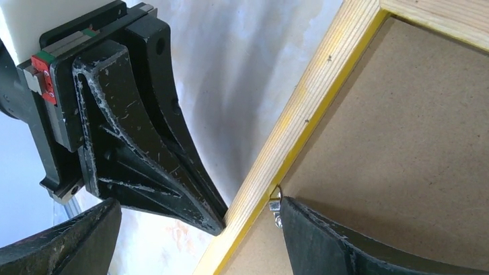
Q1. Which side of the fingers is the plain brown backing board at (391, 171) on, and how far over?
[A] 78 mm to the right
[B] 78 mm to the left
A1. [A]

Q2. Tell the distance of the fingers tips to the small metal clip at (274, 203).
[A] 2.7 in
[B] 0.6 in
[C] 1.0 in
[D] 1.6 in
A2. [D]

